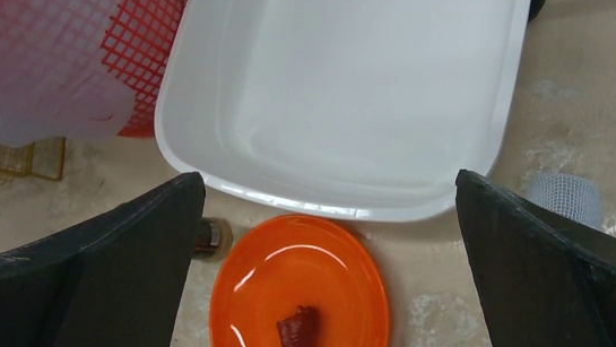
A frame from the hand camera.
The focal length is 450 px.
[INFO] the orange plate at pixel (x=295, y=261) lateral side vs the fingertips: left
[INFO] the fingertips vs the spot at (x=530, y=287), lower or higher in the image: higher
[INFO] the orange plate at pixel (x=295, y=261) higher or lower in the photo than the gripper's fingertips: lower
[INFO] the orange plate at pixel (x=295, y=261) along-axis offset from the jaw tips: 6.3 cm
